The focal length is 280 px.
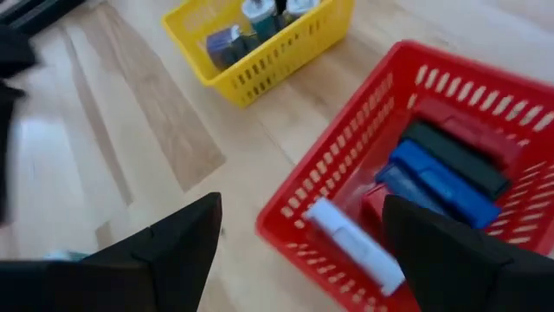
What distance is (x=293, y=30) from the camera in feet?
0.710

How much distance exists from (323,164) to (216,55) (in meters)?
0.152

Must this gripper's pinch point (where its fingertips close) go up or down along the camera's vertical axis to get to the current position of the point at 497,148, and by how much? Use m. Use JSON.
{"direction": "up", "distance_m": 0.024}

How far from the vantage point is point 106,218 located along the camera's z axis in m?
0.251

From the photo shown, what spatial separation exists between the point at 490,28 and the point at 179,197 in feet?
0.976

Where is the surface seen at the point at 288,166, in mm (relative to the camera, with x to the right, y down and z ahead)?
(10, 7, 227)

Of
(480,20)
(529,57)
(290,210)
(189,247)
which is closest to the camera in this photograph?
(189,247)

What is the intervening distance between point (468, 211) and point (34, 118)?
0.452 m

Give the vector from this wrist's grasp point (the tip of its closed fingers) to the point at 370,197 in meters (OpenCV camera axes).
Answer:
(0.044, 0.004, 0.055)

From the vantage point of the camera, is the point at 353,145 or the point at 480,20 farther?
the point at 480,20

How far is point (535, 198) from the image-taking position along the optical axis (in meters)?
0.143

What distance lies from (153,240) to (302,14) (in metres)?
0.238

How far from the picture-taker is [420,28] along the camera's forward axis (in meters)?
0.251

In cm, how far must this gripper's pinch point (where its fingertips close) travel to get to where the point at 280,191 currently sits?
4.9

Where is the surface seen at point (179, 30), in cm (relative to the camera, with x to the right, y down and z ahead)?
(-9.4, -12.3, 27.1)

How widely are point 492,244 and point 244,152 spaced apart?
0.195 m

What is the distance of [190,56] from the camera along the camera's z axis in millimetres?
228

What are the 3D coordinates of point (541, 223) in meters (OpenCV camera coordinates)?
(0.119, 0.029, 0.126)

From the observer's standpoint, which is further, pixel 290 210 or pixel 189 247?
pixel 290 210

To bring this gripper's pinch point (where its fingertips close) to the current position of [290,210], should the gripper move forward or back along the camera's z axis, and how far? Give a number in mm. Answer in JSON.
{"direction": "forward", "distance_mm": 68}

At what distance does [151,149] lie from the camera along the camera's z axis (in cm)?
27.3

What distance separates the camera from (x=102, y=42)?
1.234 feet

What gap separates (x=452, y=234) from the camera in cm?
7.2

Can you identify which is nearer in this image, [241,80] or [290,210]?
[290,210]

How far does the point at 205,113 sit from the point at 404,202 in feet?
0.714

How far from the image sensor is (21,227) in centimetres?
27.3

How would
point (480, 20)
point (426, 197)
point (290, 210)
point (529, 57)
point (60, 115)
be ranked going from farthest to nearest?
1. point (60, 115)
2. point (480, 20)
3. point (529, 57)
4. point (290, 210)
5. point (426, 197)
